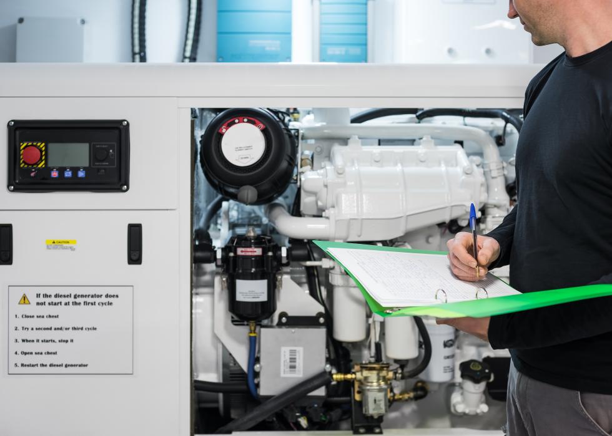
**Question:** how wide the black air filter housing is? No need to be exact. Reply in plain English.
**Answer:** 0.2 metres wide.

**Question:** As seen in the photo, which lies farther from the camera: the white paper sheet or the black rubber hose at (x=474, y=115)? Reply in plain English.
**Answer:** The black rubber hose lies farther out.

